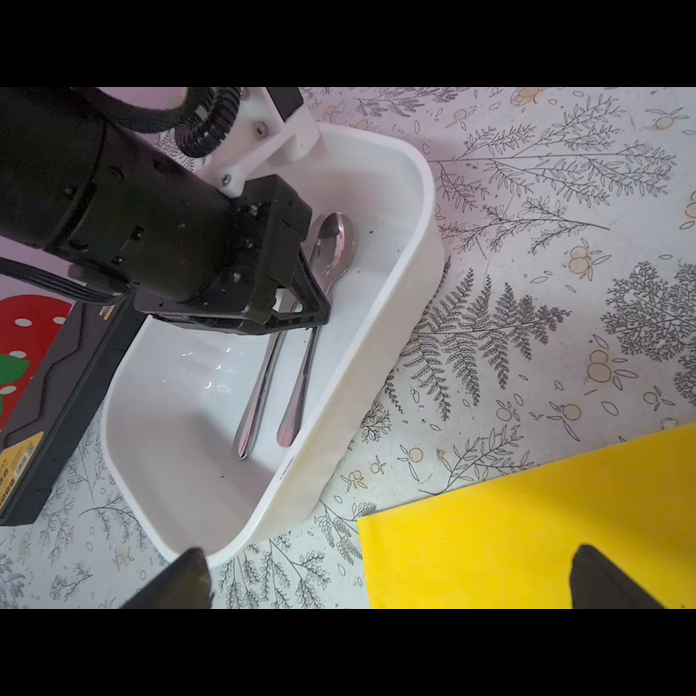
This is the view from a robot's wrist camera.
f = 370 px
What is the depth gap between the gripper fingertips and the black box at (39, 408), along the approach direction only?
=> About 0.240 metres, forward only.
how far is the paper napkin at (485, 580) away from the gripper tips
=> Distance is 0.118 metres.
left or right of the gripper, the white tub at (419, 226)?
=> Looks like right.
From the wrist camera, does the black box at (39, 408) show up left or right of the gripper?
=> Should be left.
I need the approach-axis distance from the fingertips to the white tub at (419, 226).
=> I'd say 0.131 metres.
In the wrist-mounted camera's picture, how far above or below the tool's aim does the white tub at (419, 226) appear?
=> Just 0.060 metres up.
